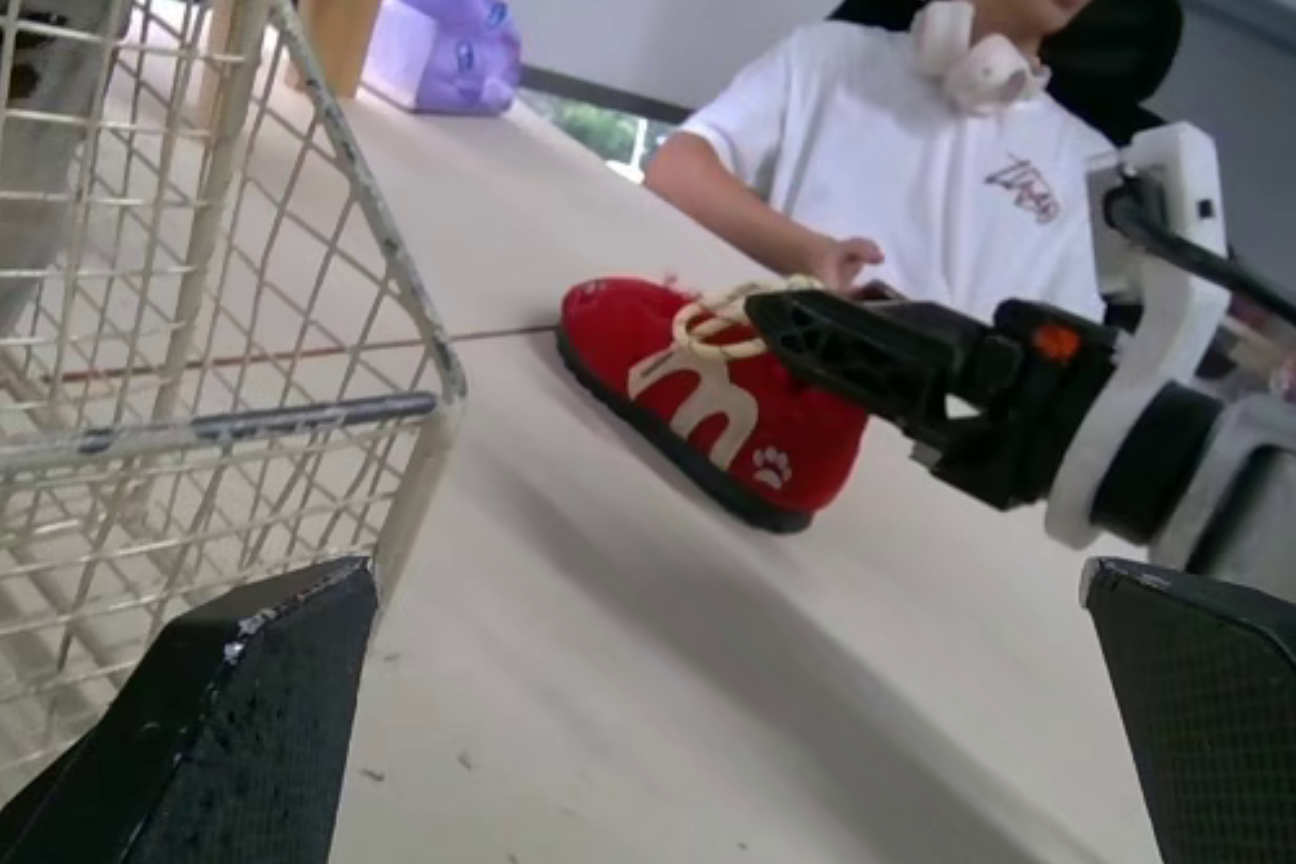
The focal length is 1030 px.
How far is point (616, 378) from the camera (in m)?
0.396
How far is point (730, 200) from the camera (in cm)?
88.5
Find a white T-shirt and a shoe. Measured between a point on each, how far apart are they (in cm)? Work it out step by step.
White T-shirt: pixel (852, 143), depth ≈ 96.7 cm
Shoe: pixel (679, 363), depth ≈ 38.2 cm
Offset in the image plane ≈ 34.8 cm
Depth offset = 96.7 − 38.2 = 58.5 cm
Straight-line distance = √(offset in the image plane² + depth offset²) = √(34.8² + 58.5²) = 68.1 cm
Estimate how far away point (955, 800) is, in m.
0.296
